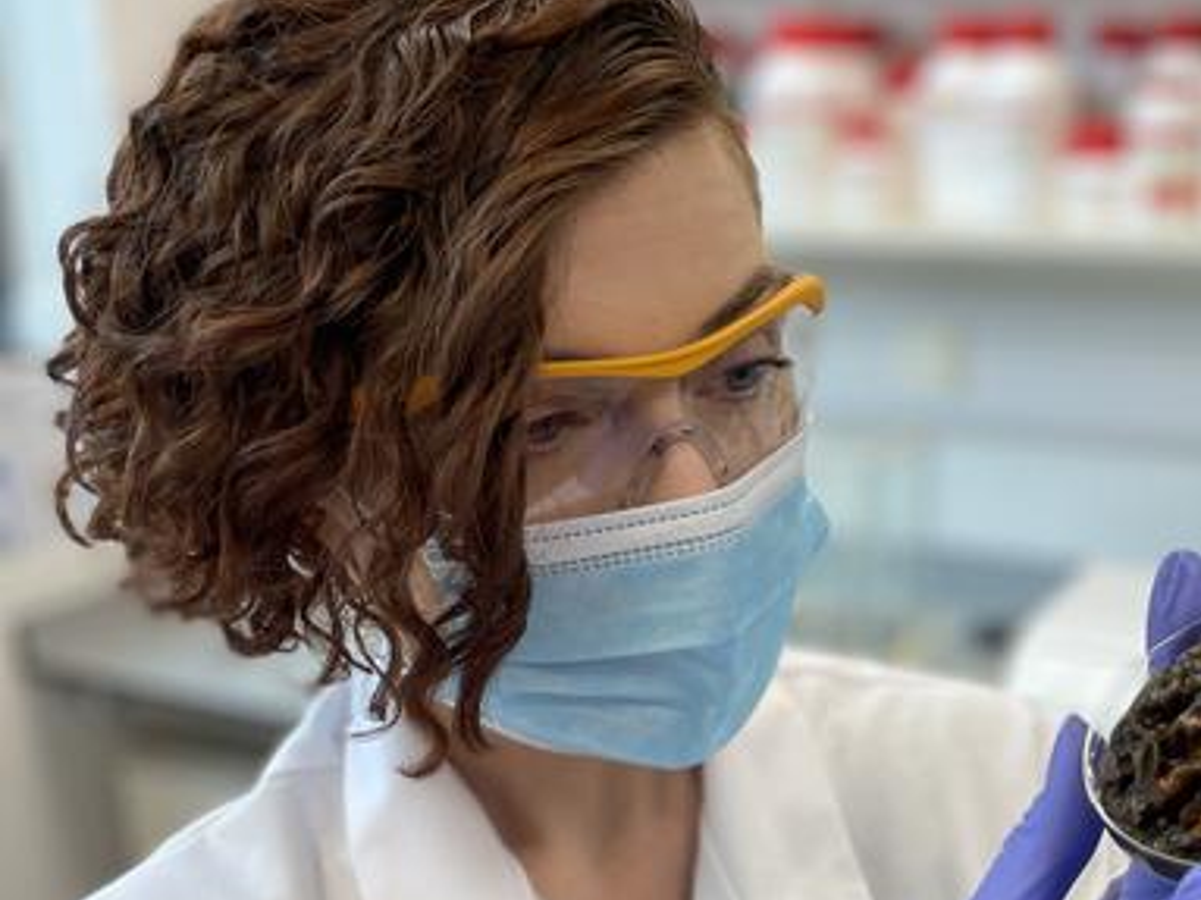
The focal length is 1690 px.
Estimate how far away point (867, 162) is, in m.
2.221
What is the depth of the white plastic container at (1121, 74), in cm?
223.2
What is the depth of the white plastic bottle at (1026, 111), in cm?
211.5
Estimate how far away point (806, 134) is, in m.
2.217
